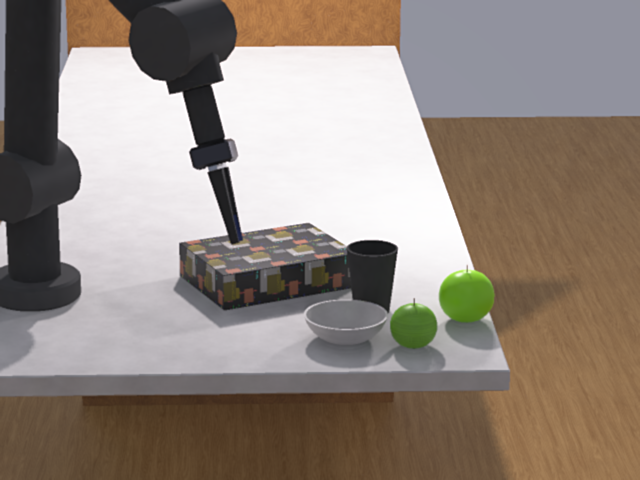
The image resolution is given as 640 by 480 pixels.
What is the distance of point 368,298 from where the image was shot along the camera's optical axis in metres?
2.58

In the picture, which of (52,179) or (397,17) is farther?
(397,17)

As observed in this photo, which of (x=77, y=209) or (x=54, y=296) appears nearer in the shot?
(x=54, y=296)

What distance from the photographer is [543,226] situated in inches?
230.56

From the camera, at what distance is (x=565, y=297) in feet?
17.20

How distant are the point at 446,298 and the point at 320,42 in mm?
1783

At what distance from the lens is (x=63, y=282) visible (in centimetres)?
261.8

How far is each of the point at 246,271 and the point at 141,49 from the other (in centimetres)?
38.5

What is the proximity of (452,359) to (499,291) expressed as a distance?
9.404ft

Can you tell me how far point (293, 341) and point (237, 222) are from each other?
18.5cm

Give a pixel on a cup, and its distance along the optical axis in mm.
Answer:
(372, 271), 2556 mm

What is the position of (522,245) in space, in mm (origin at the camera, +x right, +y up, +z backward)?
(632, -17, -5677)

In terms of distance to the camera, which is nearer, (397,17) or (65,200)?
(65,200)

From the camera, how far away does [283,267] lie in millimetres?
2634

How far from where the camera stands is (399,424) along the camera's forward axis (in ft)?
14.46

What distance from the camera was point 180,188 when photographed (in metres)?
3.17

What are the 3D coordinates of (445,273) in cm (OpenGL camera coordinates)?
(19.1, -5.1, -276.3)

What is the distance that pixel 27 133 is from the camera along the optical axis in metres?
2.54

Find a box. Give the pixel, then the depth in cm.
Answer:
(265, 266), 262.8 cm
